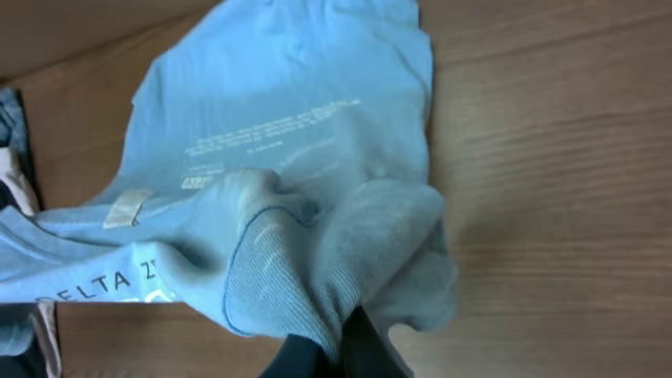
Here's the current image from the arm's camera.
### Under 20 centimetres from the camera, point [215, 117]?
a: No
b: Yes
a

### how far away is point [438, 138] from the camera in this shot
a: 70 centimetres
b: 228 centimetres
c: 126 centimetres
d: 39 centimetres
d

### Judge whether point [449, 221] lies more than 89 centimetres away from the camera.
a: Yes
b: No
b

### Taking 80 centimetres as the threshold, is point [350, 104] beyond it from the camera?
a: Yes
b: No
b

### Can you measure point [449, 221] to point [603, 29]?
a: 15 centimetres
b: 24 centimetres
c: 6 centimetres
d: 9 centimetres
b

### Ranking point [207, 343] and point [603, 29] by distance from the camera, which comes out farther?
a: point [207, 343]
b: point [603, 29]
a

